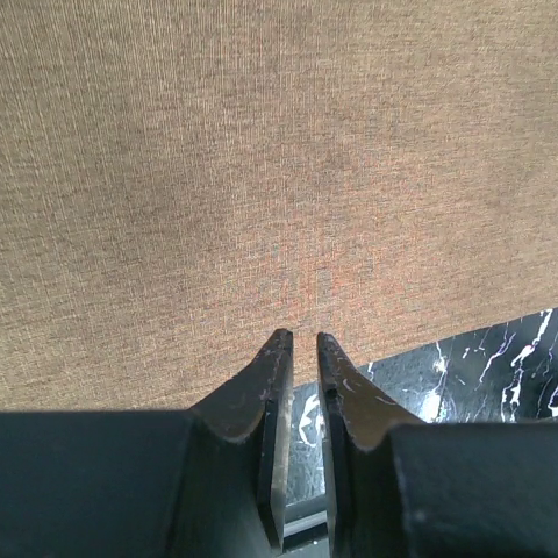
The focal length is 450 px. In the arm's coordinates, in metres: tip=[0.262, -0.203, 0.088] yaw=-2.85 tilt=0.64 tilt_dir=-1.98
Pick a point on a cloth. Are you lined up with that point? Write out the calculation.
Cloth: pixel (180, 179)
Spot straight below the gripper: (238, 265)
Offset right in the image ~ -0.023 m
Offset up in the image ~ 0.042 m
Image right, in the arm's axes = (cos(yaw), sin(yaw)) = (cos(-2.85), sin(-2.85)) = (-0.958, -0.287)
Image up, in the arm's axes = (-sin(yaw), cos(yaw)) = (0.287, -0.958)
Move = offset right * image right + offset up * image up = -0.023 * (-0.958, -0.287) + 0.042 * (0.287, -0.958) = (0.034, -0.034) m
New position = tip + move = (0.262, -0.203) + (0.034, -0.034) = (0.296, -0.237) m
Distance to move = sqrt(0.034**2 + (-0.034)**2) = 0.048 m
Lined up (within 0.02 m)? 0.048 >= 0.02, so no
